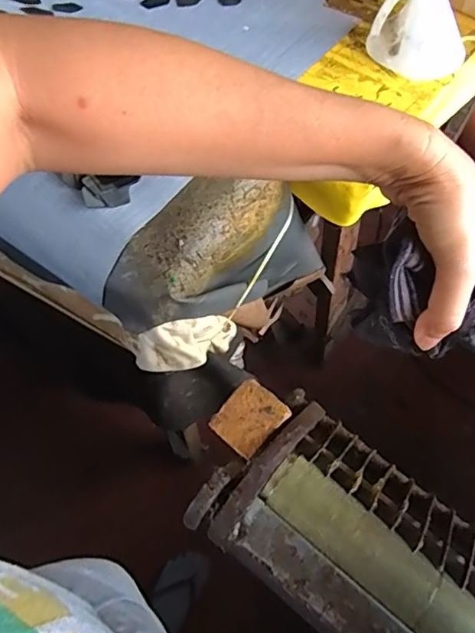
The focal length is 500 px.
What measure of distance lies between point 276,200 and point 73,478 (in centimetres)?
87.1

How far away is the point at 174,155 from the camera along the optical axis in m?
0.243

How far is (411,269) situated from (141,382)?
1072 millimetres

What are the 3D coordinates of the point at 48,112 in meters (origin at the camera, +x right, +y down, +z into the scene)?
(-0.080, -0.089, 0.221)

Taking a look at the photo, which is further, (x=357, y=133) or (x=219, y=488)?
(x=219, y=488)

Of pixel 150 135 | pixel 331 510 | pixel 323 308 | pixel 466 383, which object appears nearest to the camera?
pixel 150 135

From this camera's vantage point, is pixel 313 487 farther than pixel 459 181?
Yes

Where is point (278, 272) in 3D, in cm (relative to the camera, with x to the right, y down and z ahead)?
(7.4, -7.9, 87.0)

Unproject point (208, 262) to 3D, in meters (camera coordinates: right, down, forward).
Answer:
(-0.034, -0.071, 0.650)

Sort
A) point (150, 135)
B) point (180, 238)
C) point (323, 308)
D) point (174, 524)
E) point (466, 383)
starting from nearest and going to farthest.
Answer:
point (150, 135), point (180, 238), point (323, 308), point (174, 524), point (466, 383)

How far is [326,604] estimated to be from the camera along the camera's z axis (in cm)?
29.0

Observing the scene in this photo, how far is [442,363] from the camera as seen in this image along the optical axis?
1.462 metres

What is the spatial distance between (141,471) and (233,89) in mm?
1172

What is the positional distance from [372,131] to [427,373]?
1368 mm

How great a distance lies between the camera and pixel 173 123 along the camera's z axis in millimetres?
228

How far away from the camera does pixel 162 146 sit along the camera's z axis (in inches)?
9.33

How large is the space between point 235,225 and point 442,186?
17.24 inches

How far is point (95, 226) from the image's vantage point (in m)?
0.645

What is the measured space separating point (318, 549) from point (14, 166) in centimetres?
25.7

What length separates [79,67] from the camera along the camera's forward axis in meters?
0.214

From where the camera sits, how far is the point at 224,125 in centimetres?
23.1

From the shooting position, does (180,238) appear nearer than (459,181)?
No

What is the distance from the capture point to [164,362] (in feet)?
2.302
